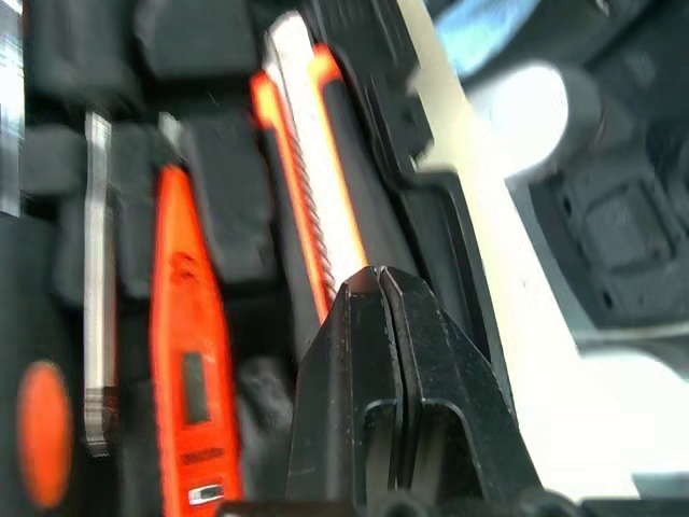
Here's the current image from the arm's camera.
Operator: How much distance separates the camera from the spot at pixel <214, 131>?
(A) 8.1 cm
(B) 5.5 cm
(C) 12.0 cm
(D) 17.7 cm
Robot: C
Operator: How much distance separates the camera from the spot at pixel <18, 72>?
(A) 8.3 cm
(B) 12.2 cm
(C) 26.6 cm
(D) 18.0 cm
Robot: B
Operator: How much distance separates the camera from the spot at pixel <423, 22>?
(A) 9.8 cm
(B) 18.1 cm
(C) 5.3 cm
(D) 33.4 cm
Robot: B
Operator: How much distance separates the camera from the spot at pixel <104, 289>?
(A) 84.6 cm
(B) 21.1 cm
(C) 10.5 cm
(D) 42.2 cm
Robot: C
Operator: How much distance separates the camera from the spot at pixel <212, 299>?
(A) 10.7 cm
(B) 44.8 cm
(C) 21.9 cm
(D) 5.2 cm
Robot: A
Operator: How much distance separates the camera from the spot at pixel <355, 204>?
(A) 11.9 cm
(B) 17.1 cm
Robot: A
